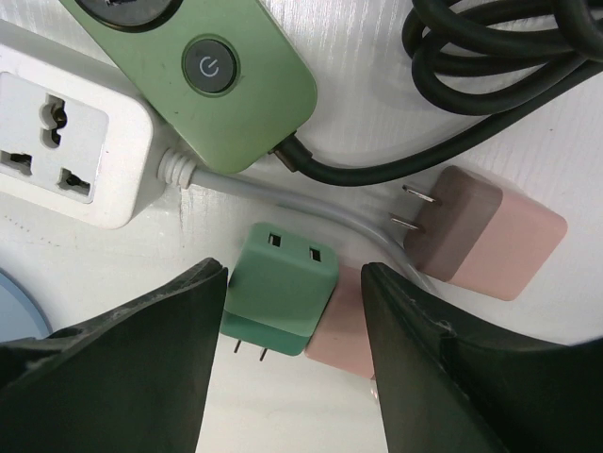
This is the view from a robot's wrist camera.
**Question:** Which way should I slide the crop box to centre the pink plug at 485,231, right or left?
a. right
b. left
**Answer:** a.

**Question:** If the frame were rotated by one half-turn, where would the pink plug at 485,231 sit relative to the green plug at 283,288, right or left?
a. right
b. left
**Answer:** b.

